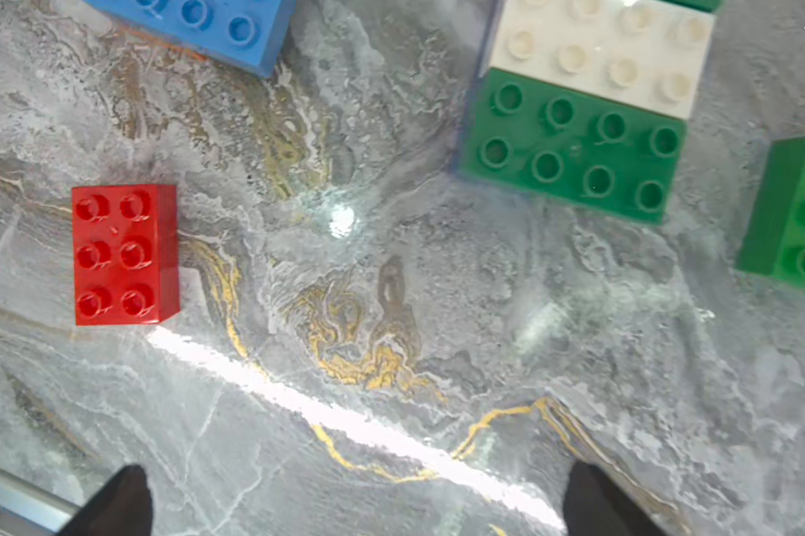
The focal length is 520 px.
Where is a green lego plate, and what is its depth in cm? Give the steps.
Position in the image: (577, 147)
Endpoints: (468, 119), (673, 174)
Size in pixels = √((673 - 468)² + (174 - 119)²) = 212 px
Physical size ≈ 6.5 cm
Distance from the camera = focal length × physical size / size in pixels = 520 × 6.5 / 212 = 15.9 cm
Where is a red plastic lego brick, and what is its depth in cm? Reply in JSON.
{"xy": [127, 290], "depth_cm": 18.7}
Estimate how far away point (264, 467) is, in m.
0.207
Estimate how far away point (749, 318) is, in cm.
19.9
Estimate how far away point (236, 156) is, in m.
0.208
